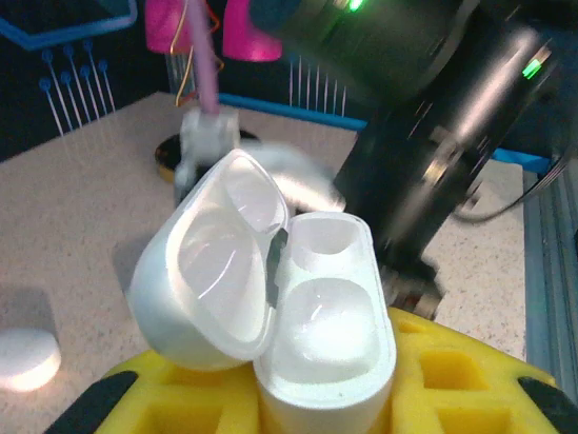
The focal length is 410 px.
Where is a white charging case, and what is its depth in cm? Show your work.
Location: (322, 334)
Endpoints: (163, 226), (394, 369)
Size in pixels = sqrt((394 - 163)^2 + (369 - 226)^2) = 272 px
Actual size ≈ 3.8 cm
Depth = focal length * actual size / size in pixels = 410 * 3.8 / 272 = 5.7 cm
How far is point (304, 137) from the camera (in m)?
0.69
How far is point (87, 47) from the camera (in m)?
0.68
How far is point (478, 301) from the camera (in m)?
0.39
